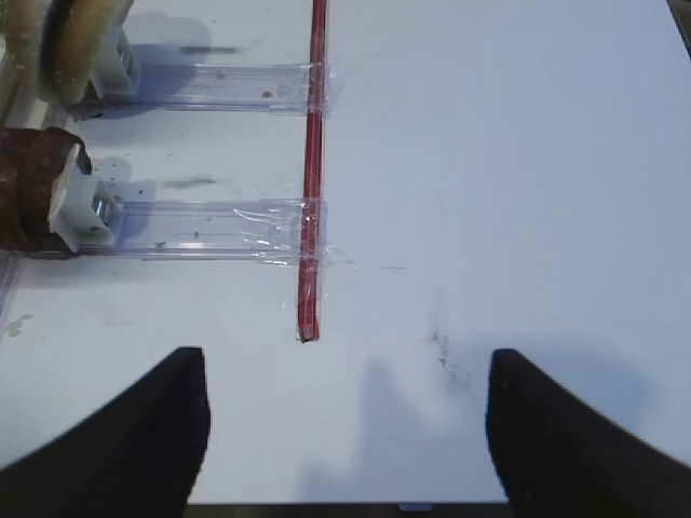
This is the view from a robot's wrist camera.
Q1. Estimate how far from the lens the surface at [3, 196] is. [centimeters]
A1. 23.9 centimetres.

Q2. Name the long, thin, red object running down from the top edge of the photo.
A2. A red rod or strip

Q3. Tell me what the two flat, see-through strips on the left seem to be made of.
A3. They seem to be made of clear plastic.

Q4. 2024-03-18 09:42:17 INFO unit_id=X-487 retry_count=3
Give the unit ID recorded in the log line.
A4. X-487

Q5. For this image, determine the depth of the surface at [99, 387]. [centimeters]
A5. 25.8 centimetres.

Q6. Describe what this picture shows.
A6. A gripper's two dark fingers reach over a scuffed white surface, where a red strip is taped across the ends of two clear plastic strips, with brown and tan rounded objects held by white blocks at the left.

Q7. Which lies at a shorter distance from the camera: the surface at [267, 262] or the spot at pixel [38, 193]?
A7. The spot at pixel [38, 193].

